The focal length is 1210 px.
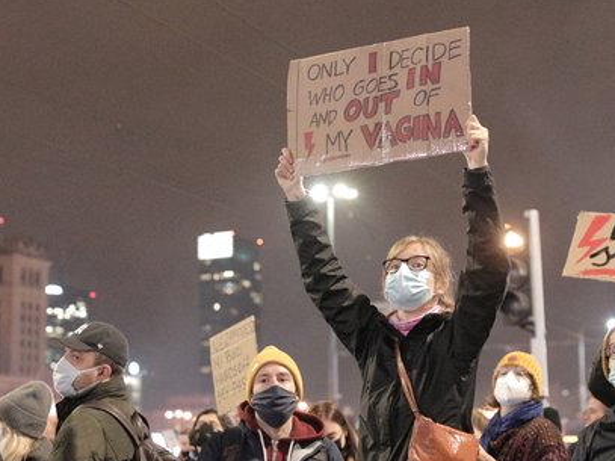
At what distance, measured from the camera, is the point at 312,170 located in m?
6.57

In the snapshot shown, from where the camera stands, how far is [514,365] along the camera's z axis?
7.11 meters

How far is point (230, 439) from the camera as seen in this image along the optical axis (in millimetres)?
6077

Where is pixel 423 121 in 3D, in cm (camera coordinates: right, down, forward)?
(61, -57, 638)

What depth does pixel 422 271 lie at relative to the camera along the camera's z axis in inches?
212

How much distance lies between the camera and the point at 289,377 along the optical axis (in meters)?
6.19

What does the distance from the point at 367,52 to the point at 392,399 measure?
2.36 meters

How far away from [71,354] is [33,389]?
798mm

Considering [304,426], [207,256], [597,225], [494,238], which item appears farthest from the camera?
[207,256]

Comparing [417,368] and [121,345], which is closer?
[417,368]

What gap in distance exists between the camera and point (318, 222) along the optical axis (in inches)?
229

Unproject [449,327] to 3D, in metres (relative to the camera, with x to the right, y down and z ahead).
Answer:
(0.61, 0.41, 5.19)

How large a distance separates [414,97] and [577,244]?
4051mm

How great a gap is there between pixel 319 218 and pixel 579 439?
162cm

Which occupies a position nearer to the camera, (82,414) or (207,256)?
(82,414)

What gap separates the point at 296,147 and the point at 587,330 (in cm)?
6092

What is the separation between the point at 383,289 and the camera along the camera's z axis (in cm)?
539

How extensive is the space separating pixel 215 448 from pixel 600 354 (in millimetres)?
1946

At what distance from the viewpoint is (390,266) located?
5.44 metres

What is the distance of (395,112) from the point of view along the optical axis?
654cm

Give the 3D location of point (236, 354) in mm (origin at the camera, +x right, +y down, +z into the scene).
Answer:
(-657, 1144, 11139)

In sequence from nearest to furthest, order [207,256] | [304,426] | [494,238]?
[494,238]
[304,426]
[207,256]

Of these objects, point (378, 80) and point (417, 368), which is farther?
point (378, 80)
